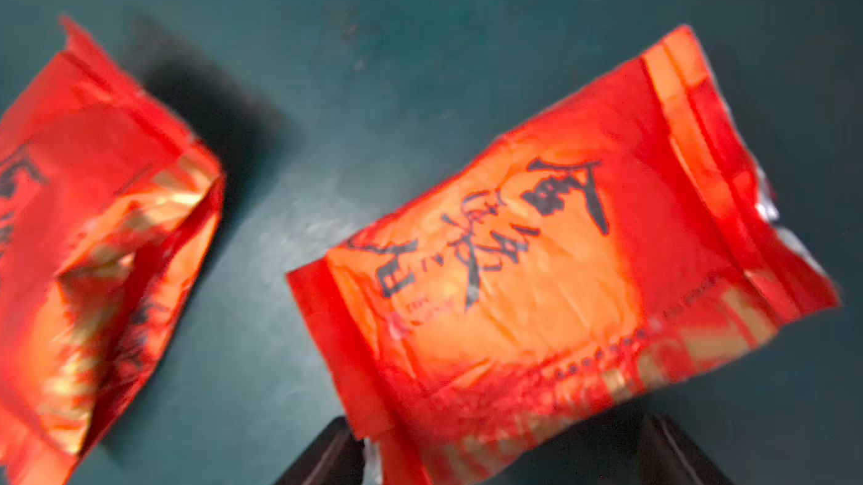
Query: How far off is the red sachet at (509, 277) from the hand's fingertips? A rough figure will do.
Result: The fingertips are 4 centimeters from the red sachet at (509, 277).
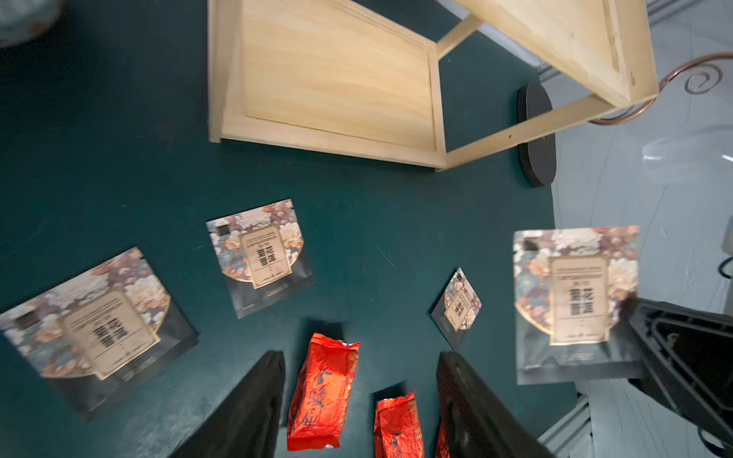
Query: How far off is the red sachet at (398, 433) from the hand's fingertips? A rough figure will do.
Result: The fingertips are 26 centimeters from the red sachet at (398, 433).
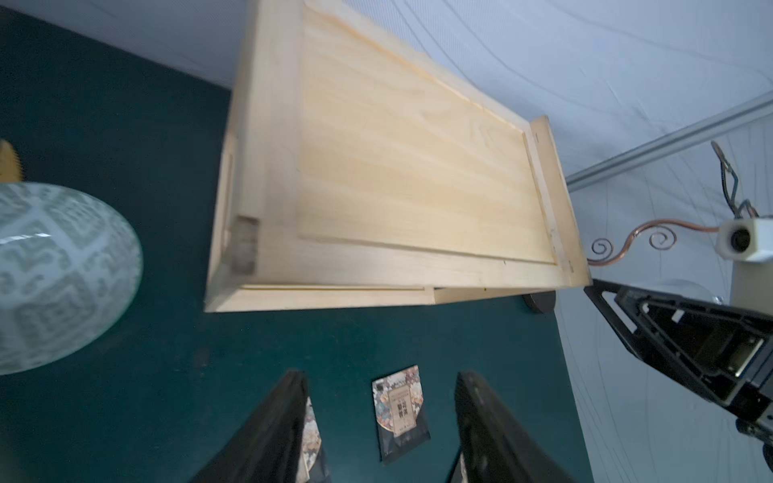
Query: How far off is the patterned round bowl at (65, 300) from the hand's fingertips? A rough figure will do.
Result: The fingertips are 23 centimeters from the patterned round bowl at (65, 300).
